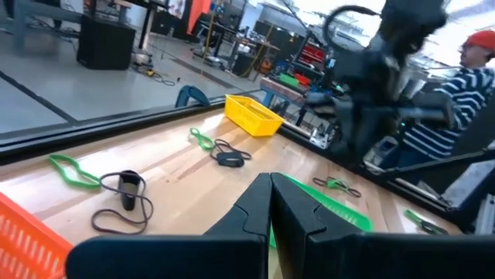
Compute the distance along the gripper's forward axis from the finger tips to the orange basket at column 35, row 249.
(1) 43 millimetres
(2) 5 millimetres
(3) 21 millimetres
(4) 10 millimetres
1
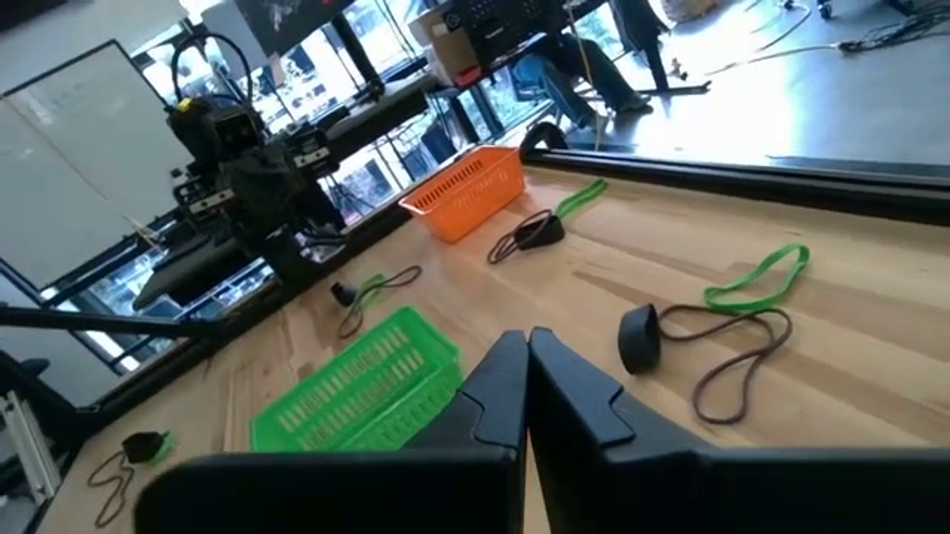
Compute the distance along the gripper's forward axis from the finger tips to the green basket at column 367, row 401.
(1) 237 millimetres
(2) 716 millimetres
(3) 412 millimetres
1
